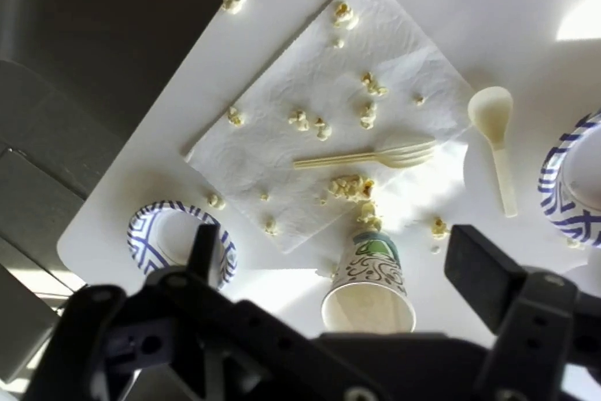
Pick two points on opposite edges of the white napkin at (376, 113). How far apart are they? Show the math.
Real size ≈ 25.2 cm
Edge pixels: (274, 219), (438, 50)
Size in the image = sqrt((438 - 274)^2 + (219 - 50)^2) = 235 px
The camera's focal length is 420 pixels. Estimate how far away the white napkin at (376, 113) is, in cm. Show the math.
Distance = focal length * real size / size in the image = 420 * 25.2 / 235 = 45.0 cm
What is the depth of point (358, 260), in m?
0.430
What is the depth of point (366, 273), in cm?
40.3
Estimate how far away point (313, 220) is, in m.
0.508
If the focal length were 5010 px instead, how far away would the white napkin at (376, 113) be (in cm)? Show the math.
Distance = focal length * real size / size in the image = 5010 * 25.2 / 235 = 537.2 cm
